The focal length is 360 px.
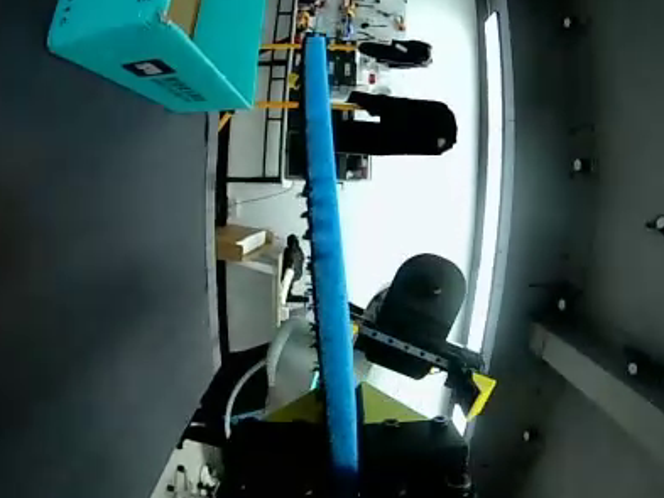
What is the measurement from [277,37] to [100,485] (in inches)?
138.51

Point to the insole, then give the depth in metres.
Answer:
[328, 274], 0.074 metres

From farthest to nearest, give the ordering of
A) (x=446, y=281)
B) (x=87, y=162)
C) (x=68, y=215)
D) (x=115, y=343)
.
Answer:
(x=115, y=343) > (x=87, y=162) > (x=68, y=215) > (x=446, y=281)

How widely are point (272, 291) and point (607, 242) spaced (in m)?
2.753

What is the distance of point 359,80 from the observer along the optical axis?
283.2 centimetres

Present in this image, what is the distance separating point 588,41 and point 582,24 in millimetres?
218

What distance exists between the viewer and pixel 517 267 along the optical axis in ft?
9.727

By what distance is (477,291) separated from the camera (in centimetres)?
312.1

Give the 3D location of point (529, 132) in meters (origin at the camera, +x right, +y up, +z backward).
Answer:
(1.771, 1.058, -2.744)

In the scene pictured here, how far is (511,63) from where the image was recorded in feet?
8.515

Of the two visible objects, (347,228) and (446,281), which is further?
(347,228)

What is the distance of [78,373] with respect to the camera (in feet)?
1.140

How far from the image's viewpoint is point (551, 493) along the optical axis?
7.969ft

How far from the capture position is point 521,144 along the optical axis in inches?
109.25

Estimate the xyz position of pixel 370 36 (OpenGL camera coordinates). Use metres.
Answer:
(0.343, 2.005, -2.923)

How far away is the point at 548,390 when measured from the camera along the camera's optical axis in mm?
2921

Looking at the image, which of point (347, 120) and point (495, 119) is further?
point (495, 119)

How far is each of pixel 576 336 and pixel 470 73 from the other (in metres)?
2.656
